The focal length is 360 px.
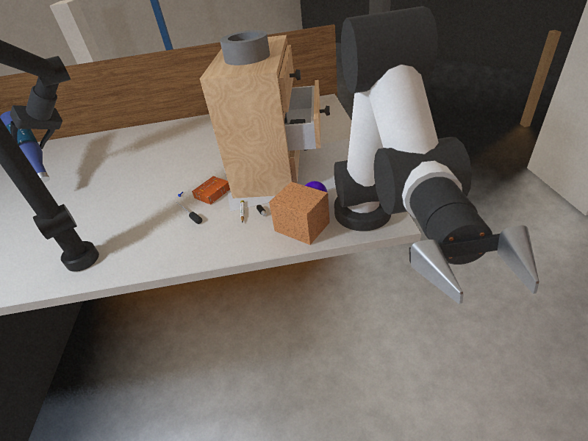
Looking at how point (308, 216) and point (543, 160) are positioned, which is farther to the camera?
point (543, 160)

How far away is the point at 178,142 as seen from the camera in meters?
1.309

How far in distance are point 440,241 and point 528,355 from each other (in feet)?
4.001

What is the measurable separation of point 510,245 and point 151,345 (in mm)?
1492

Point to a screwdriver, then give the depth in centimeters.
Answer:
(192, 215), 93.4 centimeters

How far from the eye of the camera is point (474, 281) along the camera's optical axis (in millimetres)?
1582

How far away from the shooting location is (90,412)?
132.4cm

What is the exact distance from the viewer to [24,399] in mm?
1288

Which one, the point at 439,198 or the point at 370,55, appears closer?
the point at 439,198

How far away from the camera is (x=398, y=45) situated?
49.6 cm

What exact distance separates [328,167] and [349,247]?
333 millimetres

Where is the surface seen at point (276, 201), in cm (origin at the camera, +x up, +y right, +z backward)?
(4.3, -3.9, -81.5)

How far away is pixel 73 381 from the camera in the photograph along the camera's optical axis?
142.9 centimetres

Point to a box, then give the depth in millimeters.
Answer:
(211, 189), 999 millimeters

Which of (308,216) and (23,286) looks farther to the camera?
(23,286)

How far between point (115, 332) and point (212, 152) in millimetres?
960

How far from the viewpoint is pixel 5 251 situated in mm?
937

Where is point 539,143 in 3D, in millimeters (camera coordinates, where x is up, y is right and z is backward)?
(436, 1391, -2032)

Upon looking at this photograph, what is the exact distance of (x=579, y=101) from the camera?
1727mm
